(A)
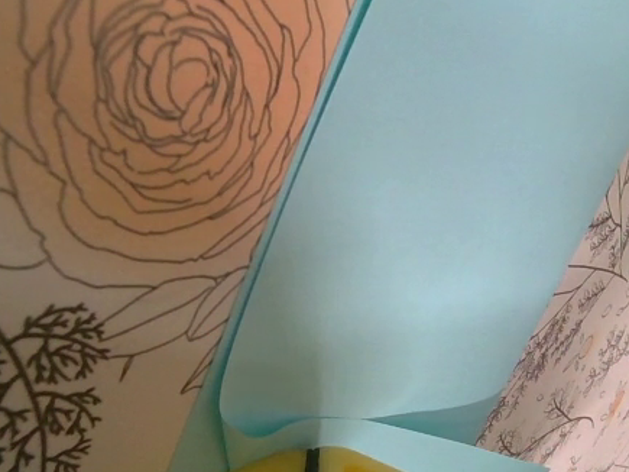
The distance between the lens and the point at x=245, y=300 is seven centimetres.
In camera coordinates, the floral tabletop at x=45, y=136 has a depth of five centimetres.
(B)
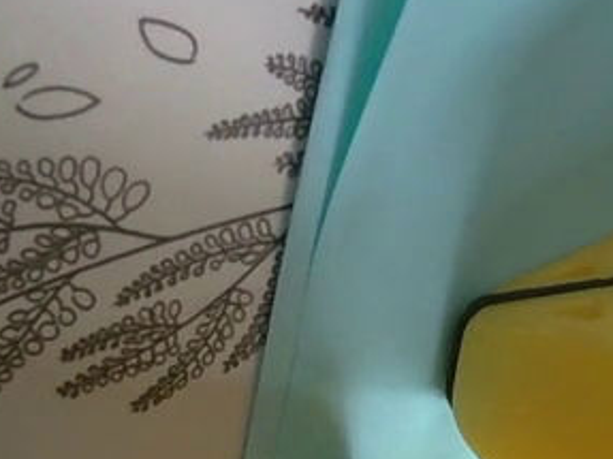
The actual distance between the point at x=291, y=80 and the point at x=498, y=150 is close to three centimetres.
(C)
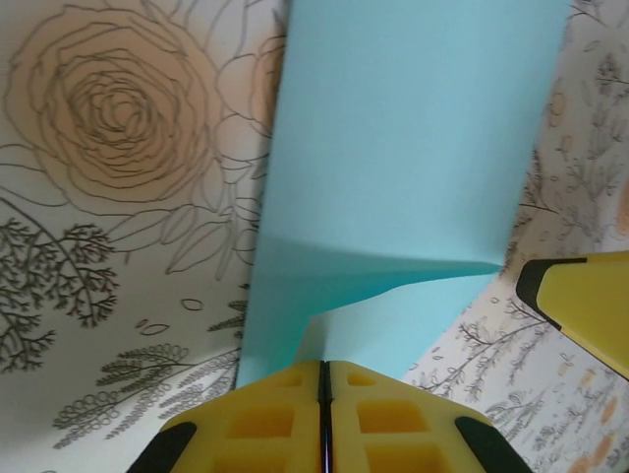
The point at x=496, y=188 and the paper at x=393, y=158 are six centimetres apart.
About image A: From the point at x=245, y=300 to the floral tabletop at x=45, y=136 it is three centimetres.
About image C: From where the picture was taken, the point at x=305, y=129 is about ten centimetres away.
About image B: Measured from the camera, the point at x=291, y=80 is eight centimetres away.
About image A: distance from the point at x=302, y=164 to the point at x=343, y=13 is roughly two centimetres
